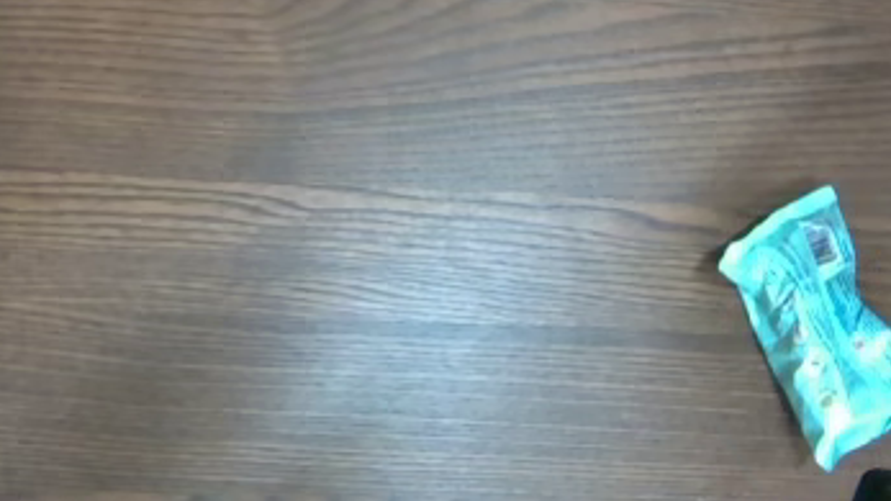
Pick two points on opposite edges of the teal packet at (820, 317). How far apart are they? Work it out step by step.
Real size ~ 12.9 cm
Edges: (766, 220), (885, 433)
Size in the image = sqrt((885 - 766)**2 + (433 - 220)**2) = 244 px
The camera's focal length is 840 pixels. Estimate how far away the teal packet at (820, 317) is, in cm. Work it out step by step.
Distance from the camera = focal length * real size / size in the image = 840 * 12.9 / 244 = 44.4 cm
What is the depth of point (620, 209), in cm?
47.0
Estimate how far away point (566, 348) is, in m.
0.451
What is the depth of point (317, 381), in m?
0.433
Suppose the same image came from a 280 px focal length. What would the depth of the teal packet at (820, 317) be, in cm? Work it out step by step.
Distance from the camera = focal length * real size / size in the image = 280 * 12.9 / 244 = 14.8 cm
